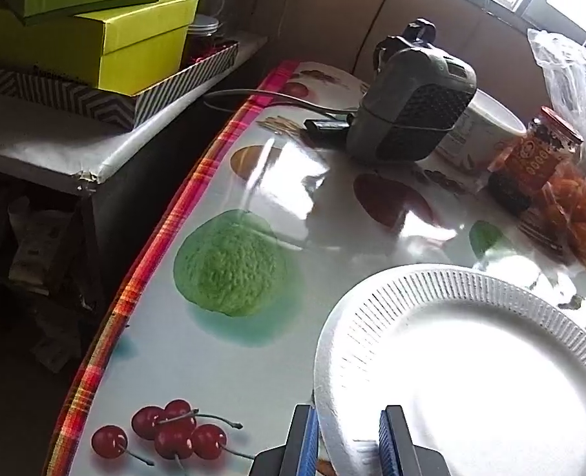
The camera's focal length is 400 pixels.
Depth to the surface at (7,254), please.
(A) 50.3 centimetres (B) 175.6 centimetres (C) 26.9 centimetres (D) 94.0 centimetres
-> A
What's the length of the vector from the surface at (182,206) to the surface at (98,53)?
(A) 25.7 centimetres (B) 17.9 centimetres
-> B
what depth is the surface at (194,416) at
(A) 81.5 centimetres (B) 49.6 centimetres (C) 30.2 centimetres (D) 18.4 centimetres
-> D
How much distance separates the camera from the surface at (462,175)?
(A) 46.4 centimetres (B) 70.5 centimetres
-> A
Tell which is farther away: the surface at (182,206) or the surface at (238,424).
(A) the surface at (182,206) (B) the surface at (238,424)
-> A
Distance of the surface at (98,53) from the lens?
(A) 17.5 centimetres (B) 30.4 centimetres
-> B
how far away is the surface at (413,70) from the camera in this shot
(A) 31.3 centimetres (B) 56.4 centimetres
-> A
